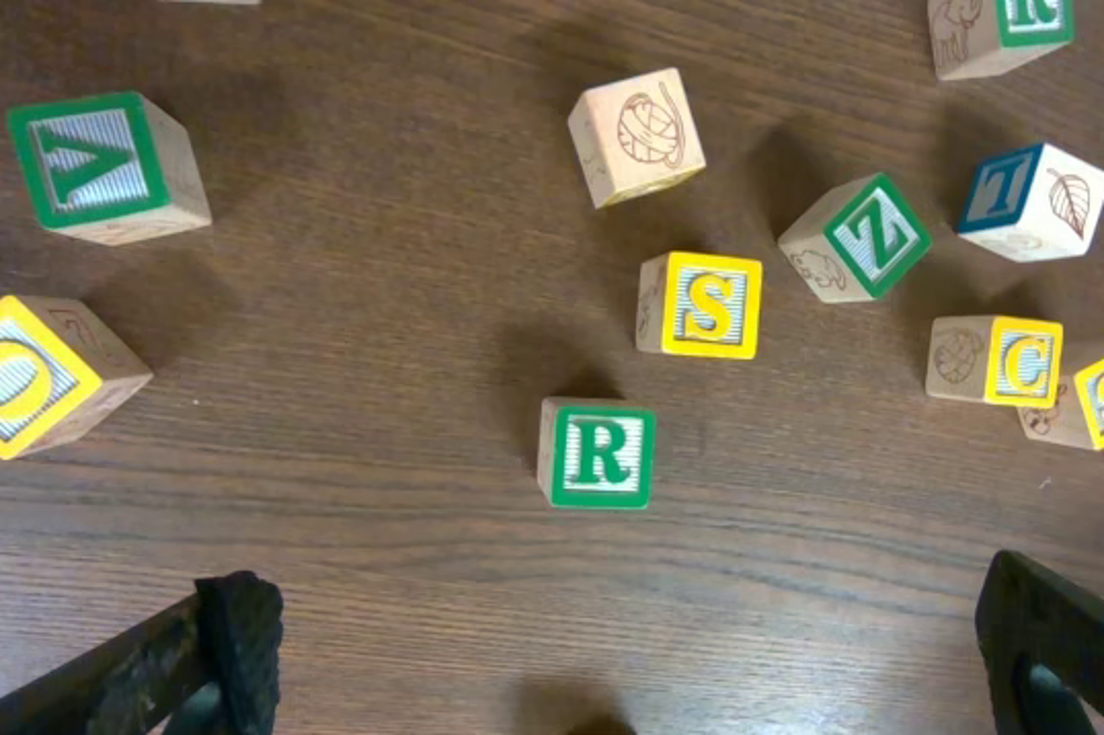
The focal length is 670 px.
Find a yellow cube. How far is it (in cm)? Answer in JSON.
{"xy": [700, 288], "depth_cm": 20.3}
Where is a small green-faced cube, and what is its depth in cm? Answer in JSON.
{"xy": [596, 432], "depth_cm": 19.7}
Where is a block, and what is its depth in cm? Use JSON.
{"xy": [103, 150], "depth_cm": 16.6}
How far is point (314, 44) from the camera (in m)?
0.20
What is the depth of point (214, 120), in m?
0.20
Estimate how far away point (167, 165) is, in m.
0.17
